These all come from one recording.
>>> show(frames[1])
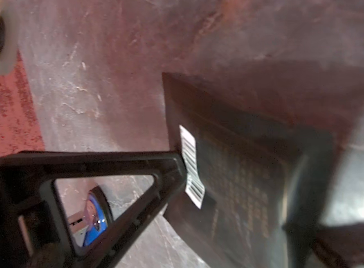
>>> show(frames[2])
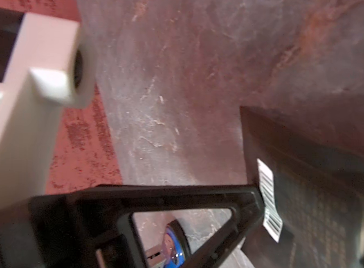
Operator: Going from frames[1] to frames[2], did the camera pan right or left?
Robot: Left
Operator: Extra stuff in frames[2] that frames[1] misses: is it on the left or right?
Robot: Left
